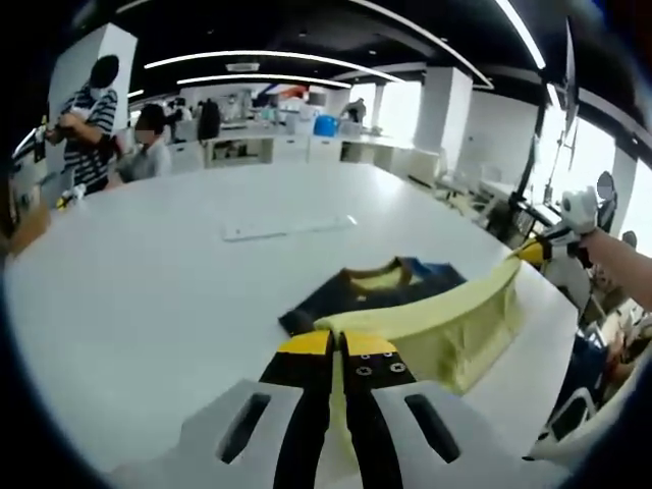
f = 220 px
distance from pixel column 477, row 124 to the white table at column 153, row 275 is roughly 506.3 cm
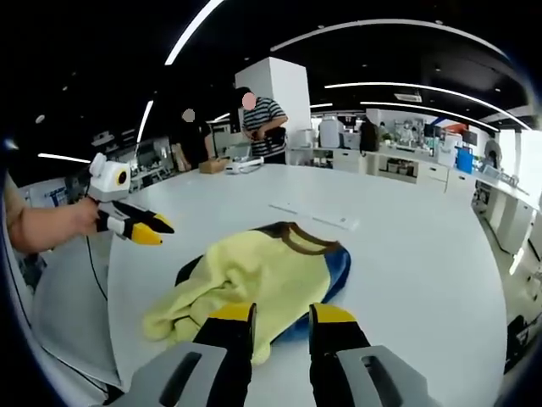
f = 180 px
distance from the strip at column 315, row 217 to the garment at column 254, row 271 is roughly 25.2 cm
